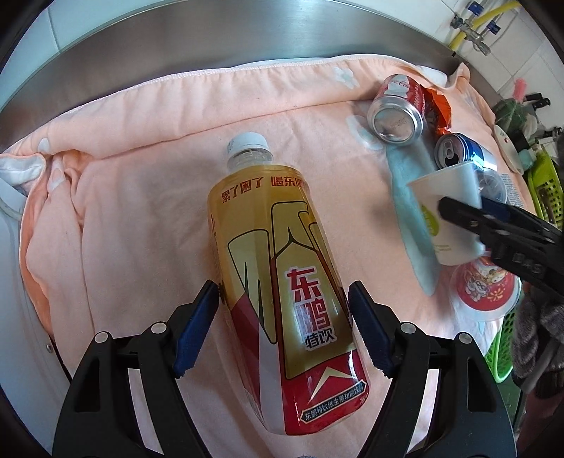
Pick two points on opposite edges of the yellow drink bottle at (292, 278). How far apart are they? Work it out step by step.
Real size ≈ 5.7 cm
Opposite edges: (223, 299), (334, 267)
Size in pixels = √((334 - 223)² + (299 - 267)²) = 116 px
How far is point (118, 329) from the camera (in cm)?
11.4
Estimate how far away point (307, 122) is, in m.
0.204
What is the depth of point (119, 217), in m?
0.139
